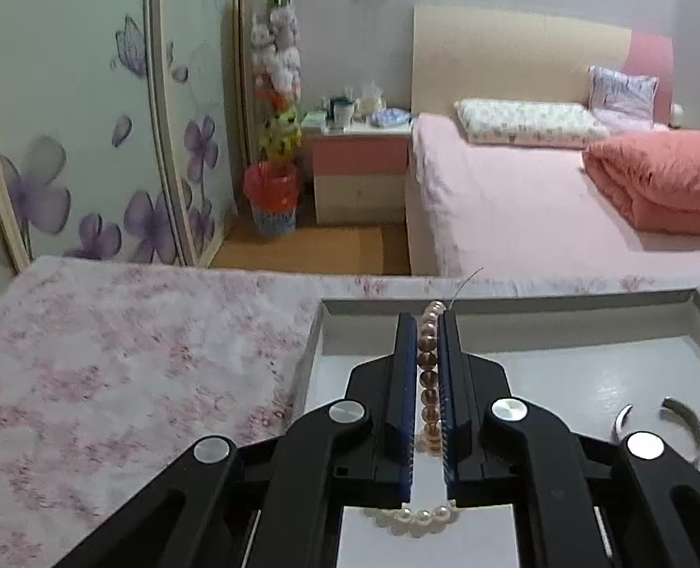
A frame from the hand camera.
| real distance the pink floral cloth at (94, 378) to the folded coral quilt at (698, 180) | 1377 mm |
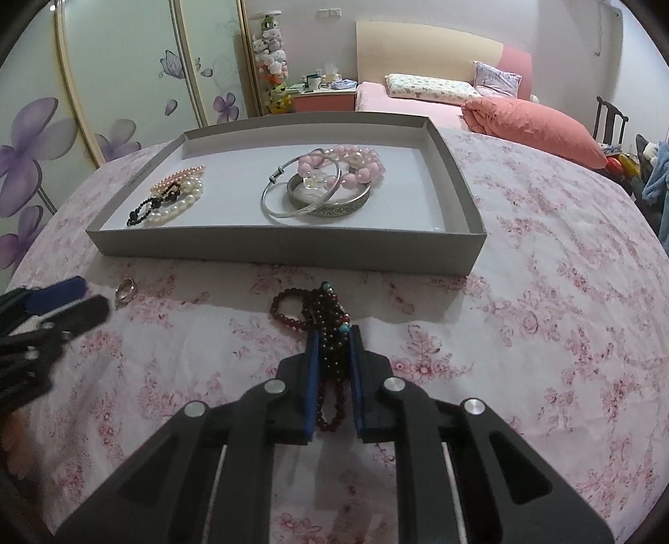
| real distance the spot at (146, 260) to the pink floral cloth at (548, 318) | 300 mm |
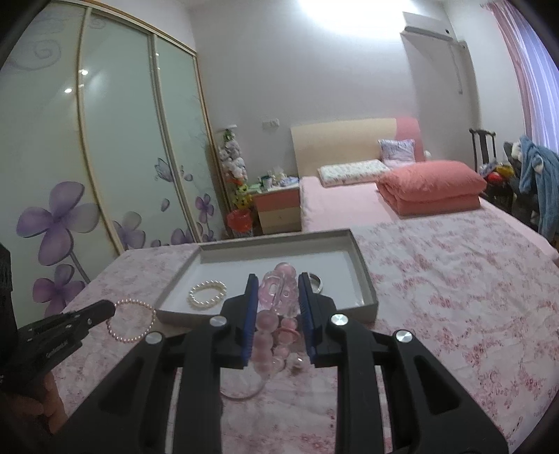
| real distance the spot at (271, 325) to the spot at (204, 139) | 2341 mm |
